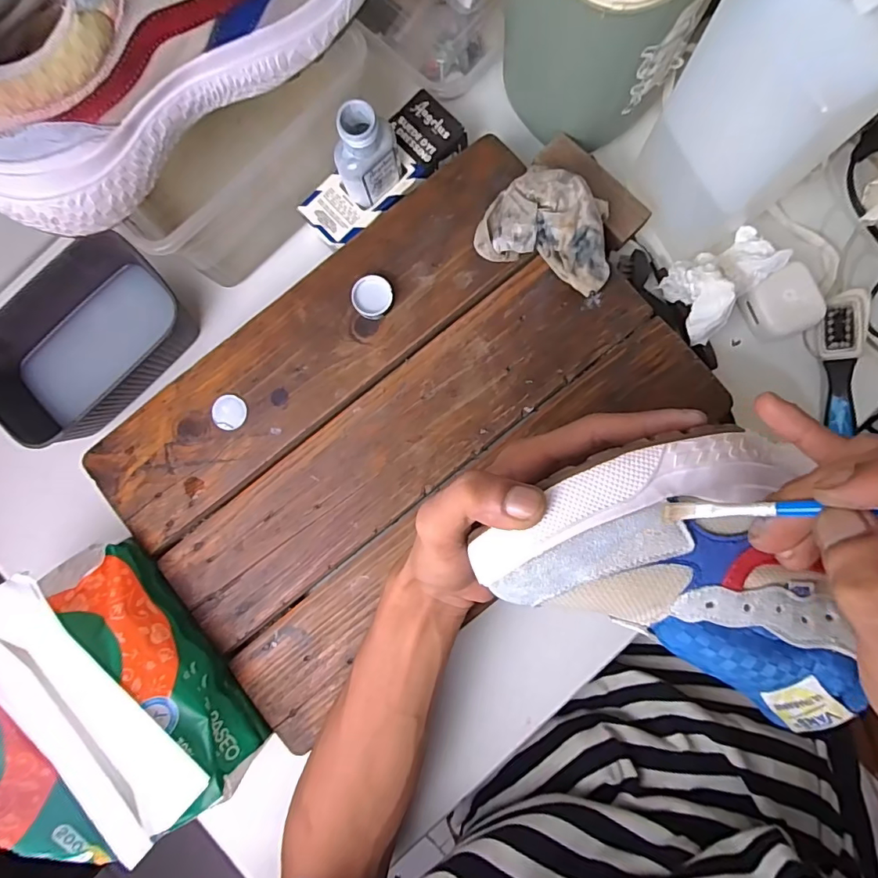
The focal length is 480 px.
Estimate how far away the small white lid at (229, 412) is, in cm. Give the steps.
Endpoints: (228, 393), (228, 431)
Physical size ≈ 2.9 cm
Apparent size = 431 − 393 = 38 px
Distance from the camera = focal length × physical size ÷ apparent size = 480 × 2.9 ÷ 38 = 36.6 cm
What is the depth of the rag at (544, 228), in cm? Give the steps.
Endpoints: (478, 223), (610, 273)
Physical size ≈ 10.1 cm
Apparent size = √((610 − 478)² + (273 − 223)²) = 141 px
Distance from the camera = focal length × physical size ÷ apparent size = 480 × 10.1 ÷ 141 = 34.4 cm
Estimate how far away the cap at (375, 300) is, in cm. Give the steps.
Endpoints: (372, 274), (372, 320)
Physical size ≈ 3.5 cm
Apparent size = 320 − 274 = 46 px
Distance from the camera = focal length × physical size ÷ apparent size = 480 × 3.5 ÷ 46 = 36.5 cm
